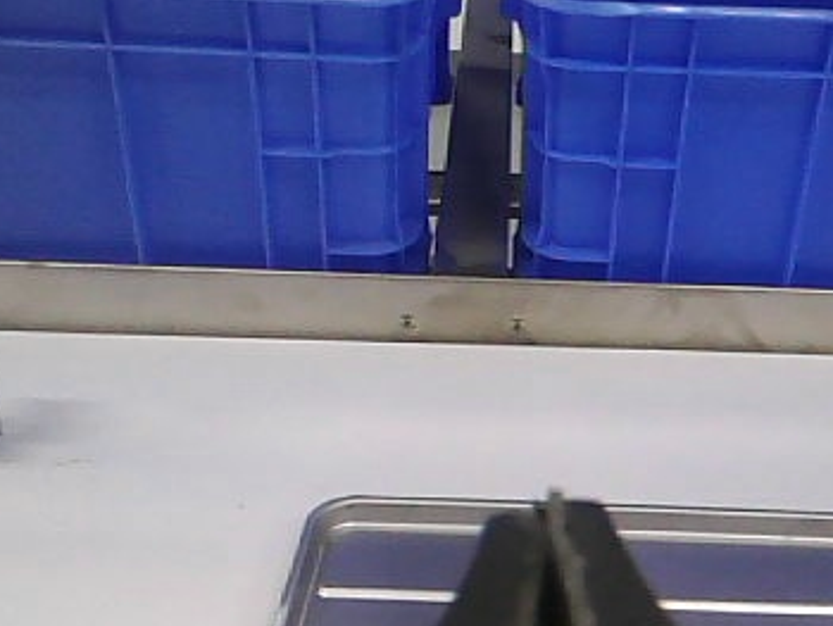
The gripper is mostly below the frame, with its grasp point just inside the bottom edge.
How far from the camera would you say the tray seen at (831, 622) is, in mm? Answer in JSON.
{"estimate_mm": 415}

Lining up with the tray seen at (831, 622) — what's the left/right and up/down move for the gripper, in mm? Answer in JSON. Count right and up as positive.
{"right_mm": 103, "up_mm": -189}

